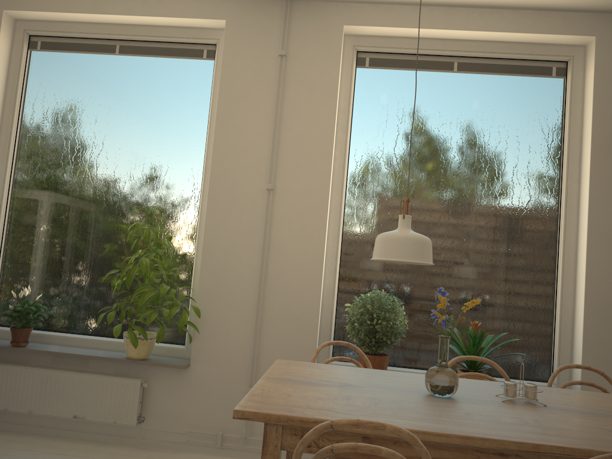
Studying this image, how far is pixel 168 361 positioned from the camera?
3288mm

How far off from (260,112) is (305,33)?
59 centimetres

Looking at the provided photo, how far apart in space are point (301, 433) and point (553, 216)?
2.52 m

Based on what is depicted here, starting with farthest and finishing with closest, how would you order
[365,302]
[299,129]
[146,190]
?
[146,190], [299,129], [365,302]

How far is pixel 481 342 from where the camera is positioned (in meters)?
3.05

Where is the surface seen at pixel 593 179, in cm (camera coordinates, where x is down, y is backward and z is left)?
(-28, -319, -173)

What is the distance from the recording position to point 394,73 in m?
3.53

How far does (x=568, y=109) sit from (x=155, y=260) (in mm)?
2771

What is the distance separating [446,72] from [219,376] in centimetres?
244

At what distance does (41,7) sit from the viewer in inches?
142

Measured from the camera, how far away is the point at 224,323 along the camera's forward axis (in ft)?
10.8

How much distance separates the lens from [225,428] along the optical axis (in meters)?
3.23

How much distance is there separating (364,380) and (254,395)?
22.2 inches

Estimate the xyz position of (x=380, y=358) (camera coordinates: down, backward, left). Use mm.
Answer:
(774, -3090, -434)

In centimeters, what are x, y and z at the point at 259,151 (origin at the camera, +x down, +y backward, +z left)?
(-47, -338, 30)

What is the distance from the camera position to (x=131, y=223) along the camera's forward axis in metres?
3.58

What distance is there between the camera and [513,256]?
3.35 metres

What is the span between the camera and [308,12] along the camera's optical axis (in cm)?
343

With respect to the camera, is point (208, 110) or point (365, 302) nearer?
point (365, 302)

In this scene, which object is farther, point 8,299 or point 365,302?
point 8,299

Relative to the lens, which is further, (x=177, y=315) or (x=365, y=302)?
(x=177, y=315)

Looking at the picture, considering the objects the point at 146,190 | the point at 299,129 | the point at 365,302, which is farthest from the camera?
the point at 146,190

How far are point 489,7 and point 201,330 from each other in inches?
107
